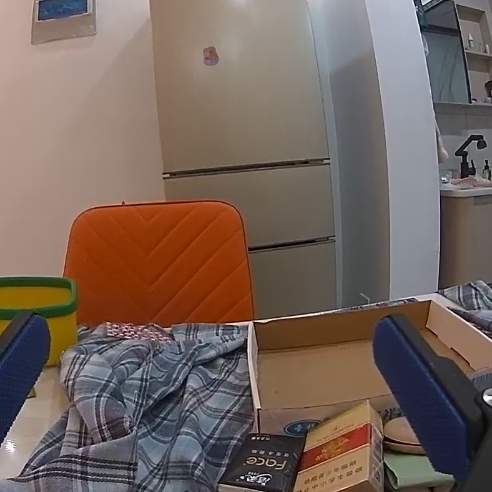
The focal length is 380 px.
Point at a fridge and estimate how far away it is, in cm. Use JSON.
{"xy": [243, 133], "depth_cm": 113.2}
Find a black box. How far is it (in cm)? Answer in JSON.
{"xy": [260, 474], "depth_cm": 20.7}
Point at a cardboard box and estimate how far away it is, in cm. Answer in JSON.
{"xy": [340, 472], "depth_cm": 18.1}
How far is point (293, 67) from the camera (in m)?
1.132
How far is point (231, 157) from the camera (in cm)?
113.3
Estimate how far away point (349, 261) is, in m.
1.625
